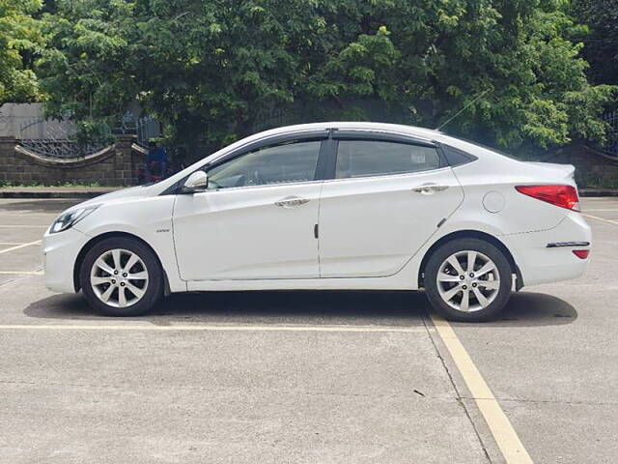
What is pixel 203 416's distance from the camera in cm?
469

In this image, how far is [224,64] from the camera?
21.1 metres

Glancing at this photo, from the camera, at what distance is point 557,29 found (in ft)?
85.8

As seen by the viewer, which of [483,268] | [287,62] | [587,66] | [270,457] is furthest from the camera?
[587,66]

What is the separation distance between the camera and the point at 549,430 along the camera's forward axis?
4449 mm

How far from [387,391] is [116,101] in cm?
1804

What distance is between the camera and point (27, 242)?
12992 mm

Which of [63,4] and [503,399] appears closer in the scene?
[503,399]

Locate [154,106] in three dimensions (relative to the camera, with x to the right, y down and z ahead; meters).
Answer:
(-4.21, -3.42, 22.78)

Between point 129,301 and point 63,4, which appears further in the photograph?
point 63,4

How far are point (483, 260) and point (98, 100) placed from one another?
52.8 feet

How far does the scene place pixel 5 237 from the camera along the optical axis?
13648 mm

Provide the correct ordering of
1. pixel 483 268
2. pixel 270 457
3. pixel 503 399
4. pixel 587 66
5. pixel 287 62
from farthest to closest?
pixel 587 66, pixel 287 62, pixel 483 268, pixel 503 399, pixel 270 457

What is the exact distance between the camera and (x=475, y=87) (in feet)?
74.5

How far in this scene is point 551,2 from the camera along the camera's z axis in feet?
76.3

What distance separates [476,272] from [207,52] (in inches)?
595

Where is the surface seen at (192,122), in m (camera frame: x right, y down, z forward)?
(-3.32, -3.13, 23.80)

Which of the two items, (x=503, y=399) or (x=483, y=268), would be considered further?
(x=483, y=268)

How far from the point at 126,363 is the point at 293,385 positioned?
4.18 feet

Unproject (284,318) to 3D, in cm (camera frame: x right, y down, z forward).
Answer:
(-21, 75, 722)

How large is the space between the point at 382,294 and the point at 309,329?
1704 millimetres

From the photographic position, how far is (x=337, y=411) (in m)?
4.76

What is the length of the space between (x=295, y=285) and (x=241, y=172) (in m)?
1.09
